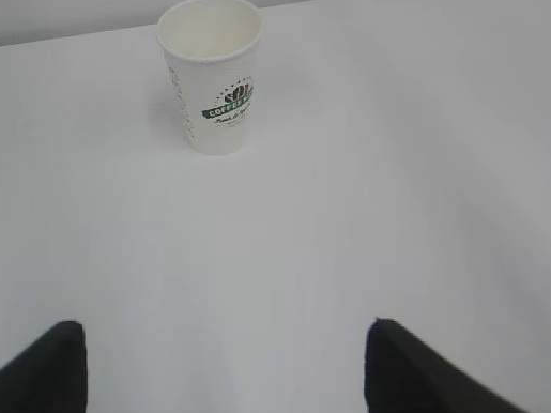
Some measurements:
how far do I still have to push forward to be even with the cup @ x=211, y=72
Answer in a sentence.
In the pointing direction, the distance still to close between the jaws and the cup @ x=211, y=72 is 31.9 cm.

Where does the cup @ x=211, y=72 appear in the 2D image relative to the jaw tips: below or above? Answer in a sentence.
The cup @ x=211, y=72 appears above the jaw tips in the 2D image.

